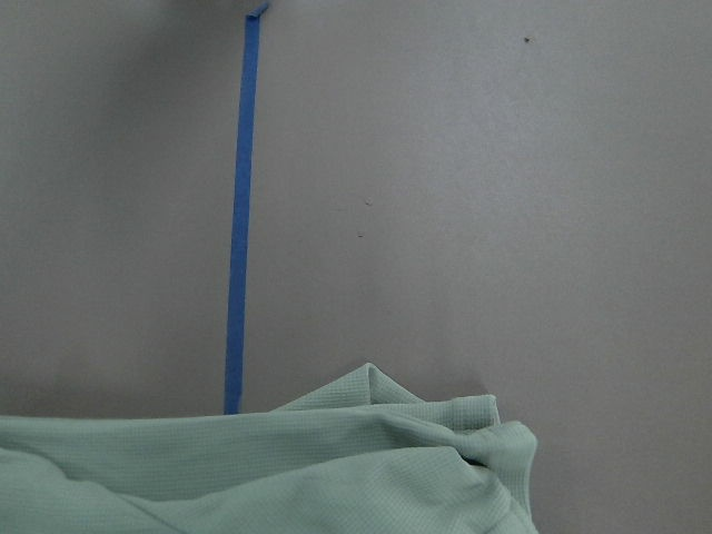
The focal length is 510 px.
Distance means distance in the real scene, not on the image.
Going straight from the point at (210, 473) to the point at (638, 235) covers 28 cm.
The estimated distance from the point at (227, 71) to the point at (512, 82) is 19 cm.
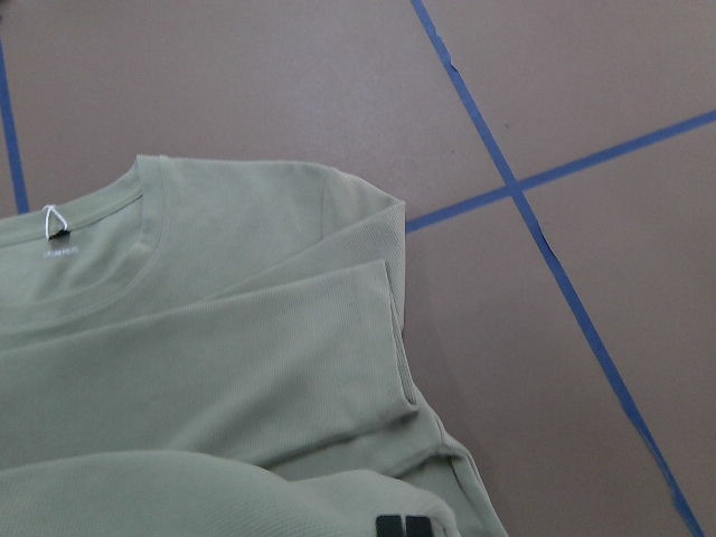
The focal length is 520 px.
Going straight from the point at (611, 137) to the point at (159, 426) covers 44 cm.
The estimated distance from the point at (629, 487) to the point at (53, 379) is 42 cm.
